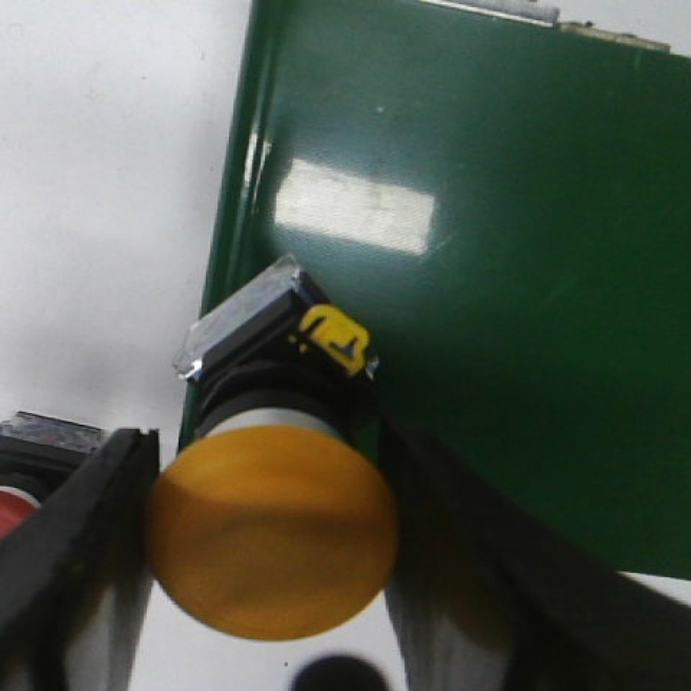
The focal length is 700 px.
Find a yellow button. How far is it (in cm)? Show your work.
Location: (272, 539)
Opposite edges: (146, 533), (396, 533)
Size in the image = 396 - 146 = 250 px
Actual size ≈ 3.9 cm
Distance from the camera = focal length × actual size / size in the image = 700 × 3.9 / 250 = 10.9 cm
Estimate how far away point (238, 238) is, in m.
0.198
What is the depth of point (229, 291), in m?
0.200
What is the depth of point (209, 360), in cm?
14.5
